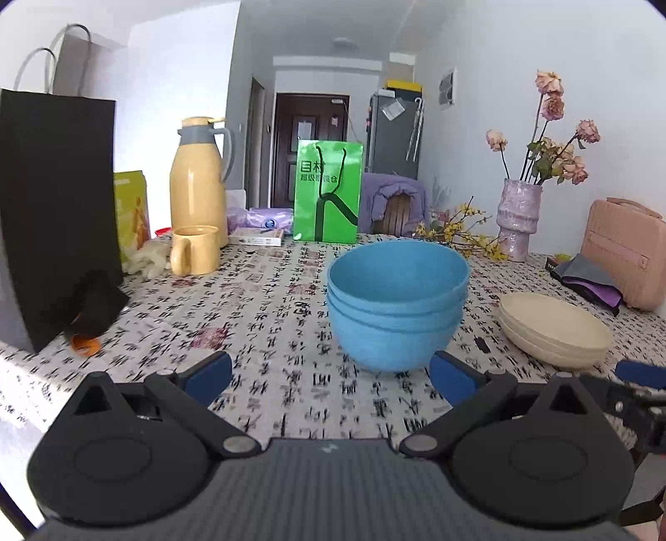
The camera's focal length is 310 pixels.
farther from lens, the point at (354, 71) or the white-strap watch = not in the image
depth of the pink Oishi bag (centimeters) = can't see any pink Oishi bag
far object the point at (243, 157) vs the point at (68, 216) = point at (243, 157)
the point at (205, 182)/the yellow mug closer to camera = yellow mug
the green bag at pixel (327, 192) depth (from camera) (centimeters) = 79.4
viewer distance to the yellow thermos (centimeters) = 62.3
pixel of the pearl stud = no pearl stud visible
